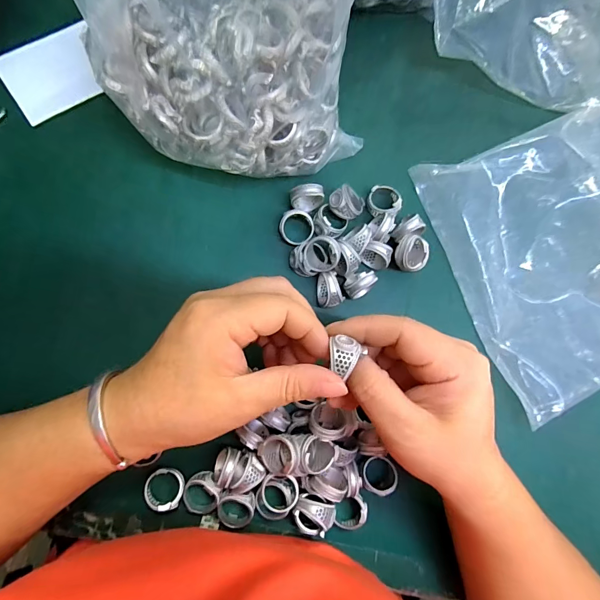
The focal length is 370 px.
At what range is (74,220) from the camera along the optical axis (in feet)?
0.83

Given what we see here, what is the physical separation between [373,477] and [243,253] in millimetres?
186

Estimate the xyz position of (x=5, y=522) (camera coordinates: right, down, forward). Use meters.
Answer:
(-0.142, 0.108, 0.175)

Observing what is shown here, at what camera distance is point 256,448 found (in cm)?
23.2

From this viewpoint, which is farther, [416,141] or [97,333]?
[416,141]

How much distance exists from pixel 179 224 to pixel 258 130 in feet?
0.30

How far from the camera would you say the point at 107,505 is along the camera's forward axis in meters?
0.24

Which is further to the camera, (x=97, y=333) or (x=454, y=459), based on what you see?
(x=97, y=333)

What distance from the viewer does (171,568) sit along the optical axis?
0.582ft

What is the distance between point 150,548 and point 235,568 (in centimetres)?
4.7

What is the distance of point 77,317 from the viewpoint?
9.55 inches

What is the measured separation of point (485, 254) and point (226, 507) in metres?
0.26

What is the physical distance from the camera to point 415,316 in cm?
29.2

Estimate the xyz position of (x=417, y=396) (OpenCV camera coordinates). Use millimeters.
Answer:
(61, 50, 194)

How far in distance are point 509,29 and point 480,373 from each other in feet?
0.88

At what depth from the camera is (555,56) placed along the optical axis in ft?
0.99

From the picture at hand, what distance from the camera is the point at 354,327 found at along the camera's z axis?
20.1 cm

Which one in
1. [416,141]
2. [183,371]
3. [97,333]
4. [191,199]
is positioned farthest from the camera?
[416,141]

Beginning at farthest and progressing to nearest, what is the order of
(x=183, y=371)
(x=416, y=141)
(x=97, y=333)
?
(x=416, y=141) > (x=97, y=333) > (x=183, y=371)

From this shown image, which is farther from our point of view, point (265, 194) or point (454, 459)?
point (265, 194)

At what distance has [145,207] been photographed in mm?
262

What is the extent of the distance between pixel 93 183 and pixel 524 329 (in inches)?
13.32

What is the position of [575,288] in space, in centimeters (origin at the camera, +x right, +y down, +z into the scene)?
(22.2, -0.9, 30.2)
